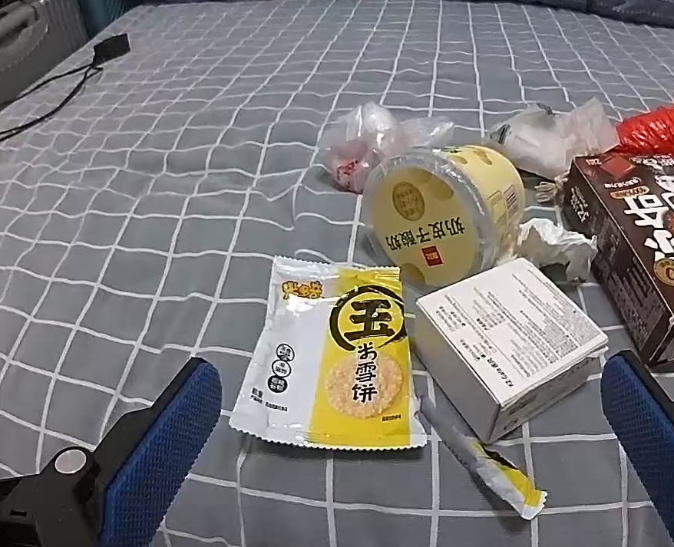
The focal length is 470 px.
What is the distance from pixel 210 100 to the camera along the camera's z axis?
0.504 metres

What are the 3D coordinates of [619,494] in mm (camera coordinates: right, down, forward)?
(132, 112, 182)

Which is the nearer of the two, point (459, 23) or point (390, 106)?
point (390, 106)

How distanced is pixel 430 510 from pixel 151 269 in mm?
236

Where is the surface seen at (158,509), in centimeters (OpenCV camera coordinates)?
(-3.7, 4.7, 8.2)

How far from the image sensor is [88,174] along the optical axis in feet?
1.367

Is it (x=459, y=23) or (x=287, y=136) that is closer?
(x=287, y=136)

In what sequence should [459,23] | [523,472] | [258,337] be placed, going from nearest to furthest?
[523,472], [258,337], [459,23]

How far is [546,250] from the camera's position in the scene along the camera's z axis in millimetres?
250

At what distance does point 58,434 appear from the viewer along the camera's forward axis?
9.53 inches

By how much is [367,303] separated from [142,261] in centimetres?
17.1

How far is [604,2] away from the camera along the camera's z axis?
2.154ft

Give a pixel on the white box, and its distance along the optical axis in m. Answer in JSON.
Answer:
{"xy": [509, 336], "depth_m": 0.205}

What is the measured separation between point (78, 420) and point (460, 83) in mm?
481

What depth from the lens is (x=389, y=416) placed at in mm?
213

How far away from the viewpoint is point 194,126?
45.8cm

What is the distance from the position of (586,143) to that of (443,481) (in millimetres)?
263

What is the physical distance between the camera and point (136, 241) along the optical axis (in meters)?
0.336
